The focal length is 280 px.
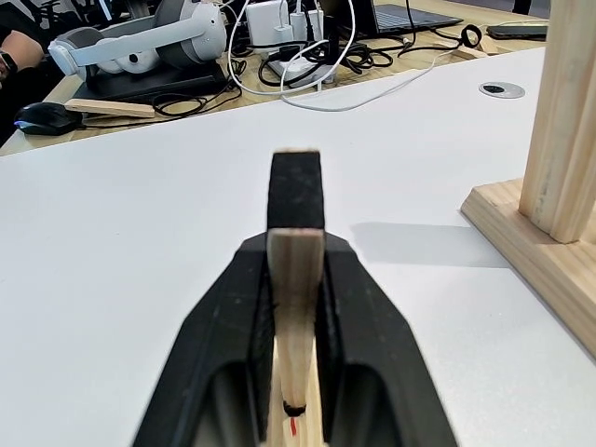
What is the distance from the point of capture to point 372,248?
228 millimetres

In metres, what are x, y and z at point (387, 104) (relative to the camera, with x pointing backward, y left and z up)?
(-0.408, -0.132, 0.181)

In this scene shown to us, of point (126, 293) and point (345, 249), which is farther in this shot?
point (126, 293)

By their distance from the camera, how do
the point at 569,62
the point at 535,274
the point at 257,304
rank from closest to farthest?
the point at 257,304 → the point at 569,62 → the point at 535,274

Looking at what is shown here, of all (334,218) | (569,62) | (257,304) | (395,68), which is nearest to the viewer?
(257,304)

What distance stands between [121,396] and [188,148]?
28.7 cm

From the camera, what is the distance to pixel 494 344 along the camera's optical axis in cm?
17.0

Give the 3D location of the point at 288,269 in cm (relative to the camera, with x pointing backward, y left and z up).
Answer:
(-6.7, 0.2, -0.9)

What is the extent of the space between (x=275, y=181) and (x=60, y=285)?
9.87 inches

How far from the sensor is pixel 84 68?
0.503m

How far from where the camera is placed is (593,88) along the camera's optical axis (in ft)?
0.433

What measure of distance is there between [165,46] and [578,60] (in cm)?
55.3

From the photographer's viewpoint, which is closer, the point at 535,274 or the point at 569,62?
the point at 569,62

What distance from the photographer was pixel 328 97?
44.1 centimetres

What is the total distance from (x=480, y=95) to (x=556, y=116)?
1.010ft

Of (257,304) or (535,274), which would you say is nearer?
(257,304)

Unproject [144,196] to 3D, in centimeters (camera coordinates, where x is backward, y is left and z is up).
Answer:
(-30.2, 16.1, 3.6)

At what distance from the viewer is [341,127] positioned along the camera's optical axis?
0.374m

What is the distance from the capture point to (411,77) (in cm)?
47.1

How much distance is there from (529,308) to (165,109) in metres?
0.528

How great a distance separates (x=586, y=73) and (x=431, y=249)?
5.21 inches

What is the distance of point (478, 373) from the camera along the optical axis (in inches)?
6.28

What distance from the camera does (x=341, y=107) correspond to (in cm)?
41.4
